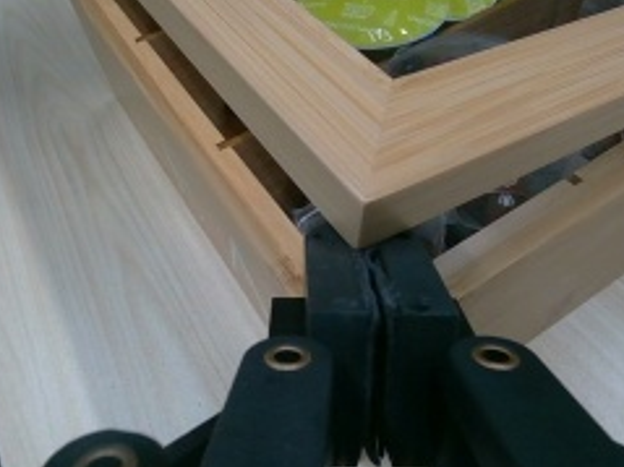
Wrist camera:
(1) For this image, is the camera closer to pixel x=382, y=48 or not, when compared with pixel x=348, y=416?
Solution: No
(2) What is the range offset of pixel x=152, y=178 behind pixel x=612, y=327 (cm)? Use a full sentence.
Solution: The extra depth of pixel x=152, y=178 over pixel x=612, y=327 is 6.7 centimeters.
(3) Which is farther out, pixel x=372, y=272 or pixel x=24, y=395? Use a full sentence.
Solution: Measured from the camera, the farther of pixel x=372, y=272 and pixel x=24, y=395 is pixel x=24, y=395.
(4) What distance is pixel x=361, y=19 from the camera at (cm)? Use a full sentence.
Solution: The z-distance from the camera to pixel x=361, y=19 is 18.8 centimeters.
(5) What's the length of the vector from pixel x=382, y=48 to pixel x=361, y=19 (cm)? Use a full sentence.
Solution: The segment joining pixel x=382, y=48 and pixel x=361, y=19 has a length of 1.6 centimeters.
